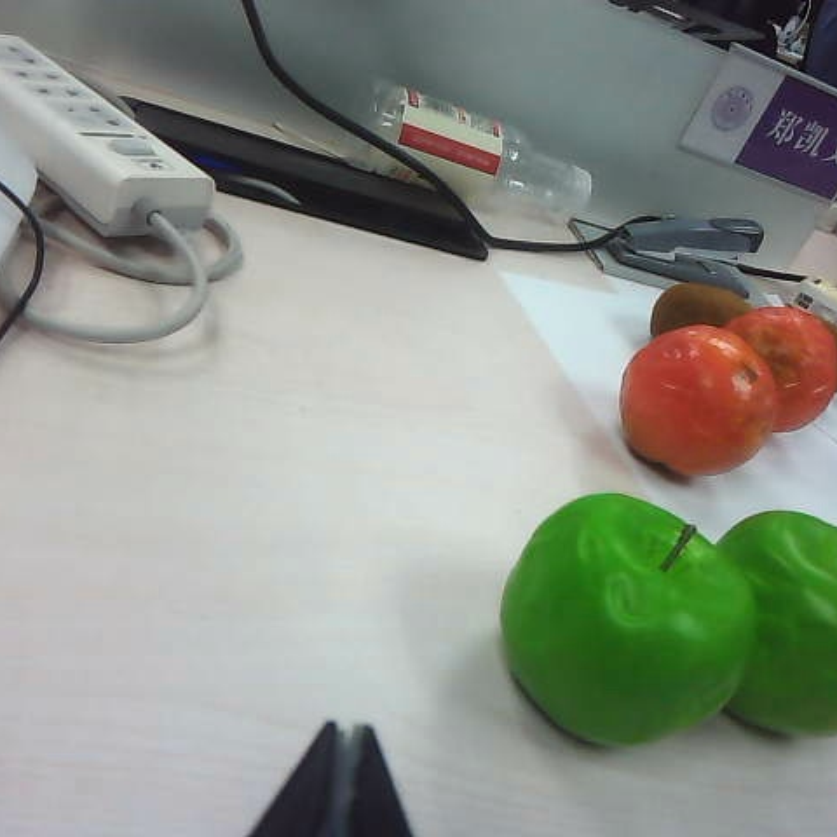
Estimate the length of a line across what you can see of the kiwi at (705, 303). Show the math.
Real span ≈ 5.6 cm
Edge pixels: (653, 311), (740, 298)
Span in pixels = √((740 − 653)² + (311 − 298)²) = 88 px
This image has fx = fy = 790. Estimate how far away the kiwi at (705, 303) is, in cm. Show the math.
Depth = focal length × real span ÷ span in pixels = 790 × 5.6 ÷ 88 = 50.3 cm
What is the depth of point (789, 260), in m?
0.786
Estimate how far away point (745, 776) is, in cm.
28.4
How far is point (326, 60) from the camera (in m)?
0.603
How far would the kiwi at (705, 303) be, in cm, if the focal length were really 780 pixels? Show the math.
Depth = focal length × real span ÷ span in pixels = 780 × 5.6 ÷ 88 = 49.6 cm
